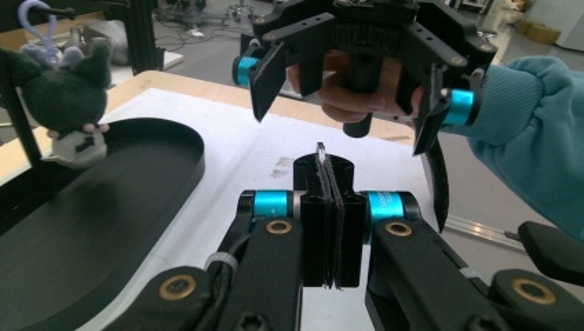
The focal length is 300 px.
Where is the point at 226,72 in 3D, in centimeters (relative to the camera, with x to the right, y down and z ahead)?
(-50.4, -71.3, 229.2)

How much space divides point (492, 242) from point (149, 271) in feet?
4.64

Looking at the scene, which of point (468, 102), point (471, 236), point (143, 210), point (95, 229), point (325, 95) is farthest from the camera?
point (471, 236)

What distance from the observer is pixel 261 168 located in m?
0.41

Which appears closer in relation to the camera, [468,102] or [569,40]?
[468,102]

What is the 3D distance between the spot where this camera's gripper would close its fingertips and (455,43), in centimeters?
11.9

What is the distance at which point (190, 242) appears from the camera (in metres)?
0.30

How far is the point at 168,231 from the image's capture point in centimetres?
31.0

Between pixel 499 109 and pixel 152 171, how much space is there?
37.7 cm

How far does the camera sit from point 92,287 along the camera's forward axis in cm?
22.5

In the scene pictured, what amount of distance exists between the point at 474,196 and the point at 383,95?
5.052 ft

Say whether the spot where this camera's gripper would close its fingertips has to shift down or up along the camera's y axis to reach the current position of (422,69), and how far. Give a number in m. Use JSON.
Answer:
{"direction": "up", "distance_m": 0.058}

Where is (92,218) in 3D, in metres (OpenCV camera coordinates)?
(-0.207, 0.055, 0.309)

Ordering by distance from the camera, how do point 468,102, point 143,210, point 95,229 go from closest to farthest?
point 468,102, point 95,229, point 143,210

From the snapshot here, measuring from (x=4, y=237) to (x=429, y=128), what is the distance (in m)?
0.37

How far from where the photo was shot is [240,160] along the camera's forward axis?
0.42 metres

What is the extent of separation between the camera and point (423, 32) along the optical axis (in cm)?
16.6

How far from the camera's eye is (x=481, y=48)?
0.498 ft

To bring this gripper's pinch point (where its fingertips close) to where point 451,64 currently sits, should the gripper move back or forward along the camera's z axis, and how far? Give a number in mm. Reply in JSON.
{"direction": "forward", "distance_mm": 30}

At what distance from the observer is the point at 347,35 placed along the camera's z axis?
187mm

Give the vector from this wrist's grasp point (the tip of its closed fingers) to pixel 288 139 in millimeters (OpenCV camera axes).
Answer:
(-15, -48, 367)

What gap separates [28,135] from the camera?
0.28 meters

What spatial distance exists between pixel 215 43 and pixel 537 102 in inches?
114.26

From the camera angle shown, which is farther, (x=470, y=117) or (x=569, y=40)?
(x=569, y=40)

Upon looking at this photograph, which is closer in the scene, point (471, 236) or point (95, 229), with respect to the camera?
point (95, 229)

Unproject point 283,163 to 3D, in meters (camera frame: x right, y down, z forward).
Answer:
(-0.013, -0.003, 0.429)

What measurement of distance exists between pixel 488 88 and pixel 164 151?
0.38 metres
